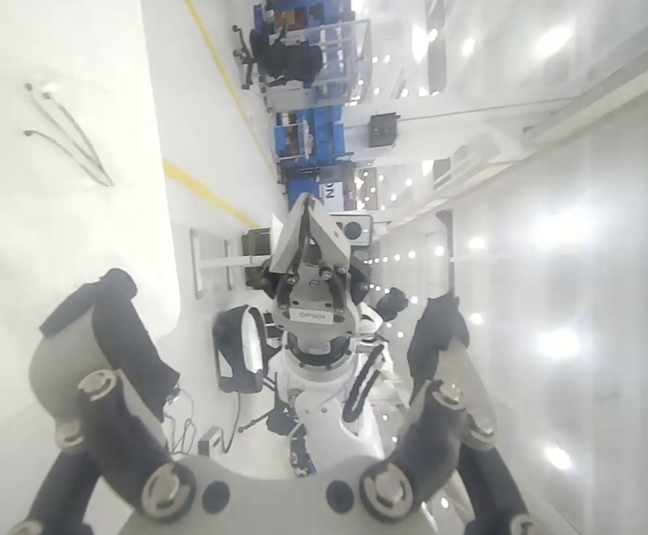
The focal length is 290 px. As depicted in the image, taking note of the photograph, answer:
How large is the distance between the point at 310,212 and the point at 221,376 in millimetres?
2275

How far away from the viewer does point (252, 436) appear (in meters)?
2.781

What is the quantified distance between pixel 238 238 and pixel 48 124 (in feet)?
9.530

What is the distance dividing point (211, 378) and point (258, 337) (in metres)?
0.504

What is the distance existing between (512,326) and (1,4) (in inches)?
233.13

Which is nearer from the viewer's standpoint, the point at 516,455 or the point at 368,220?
the point at 368,220

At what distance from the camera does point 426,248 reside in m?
7.011

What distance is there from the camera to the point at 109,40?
356 millimetres

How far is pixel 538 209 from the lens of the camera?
188.08 inches

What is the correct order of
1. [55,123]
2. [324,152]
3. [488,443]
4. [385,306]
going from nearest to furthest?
1. [488,443]
2. [55,123]
3. [385,306]
4. [324,152]

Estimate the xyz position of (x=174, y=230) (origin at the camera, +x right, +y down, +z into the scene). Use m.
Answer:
(-0.969, -0.236, 1.756)

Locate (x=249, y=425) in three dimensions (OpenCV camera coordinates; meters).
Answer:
(-0.727, 1.523, 2.574)

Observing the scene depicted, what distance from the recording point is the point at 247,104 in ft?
12.956

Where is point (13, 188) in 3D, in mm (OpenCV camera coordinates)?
(-255, -65, 210)

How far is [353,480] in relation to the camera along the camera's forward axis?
61mm

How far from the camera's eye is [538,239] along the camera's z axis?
473.0cm

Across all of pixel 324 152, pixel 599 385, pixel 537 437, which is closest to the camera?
pixel 599 385

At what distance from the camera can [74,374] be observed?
68 mm

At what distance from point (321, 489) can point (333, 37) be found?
20.818 feet

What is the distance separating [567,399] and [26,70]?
5607mm

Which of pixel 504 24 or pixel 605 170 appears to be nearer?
pixel 605 170

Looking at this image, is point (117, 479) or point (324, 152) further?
point (324, 152)

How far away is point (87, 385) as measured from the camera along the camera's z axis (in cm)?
6.5
